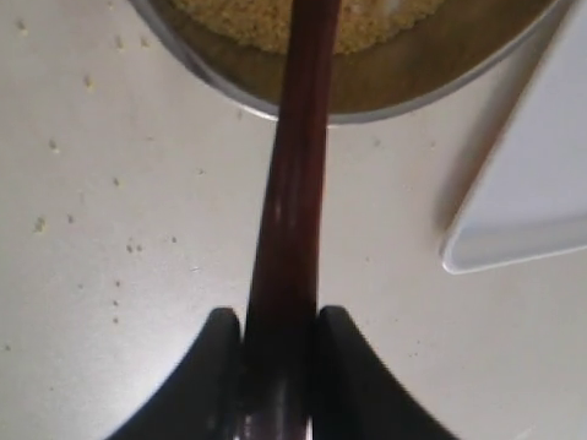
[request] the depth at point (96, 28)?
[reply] Approx. 161mm
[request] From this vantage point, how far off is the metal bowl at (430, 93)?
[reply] Approx. 152mm
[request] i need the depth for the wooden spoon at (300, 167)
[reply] Approx. 107mm
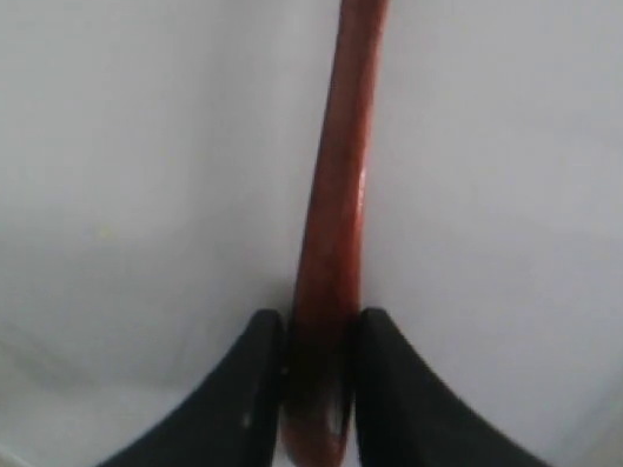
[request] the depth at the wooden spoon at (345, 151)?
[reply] Approx. 107mm
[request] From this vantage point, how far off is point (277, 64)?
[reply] Approx. 109mm
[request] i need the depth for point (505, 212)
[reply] Approx. 118mm
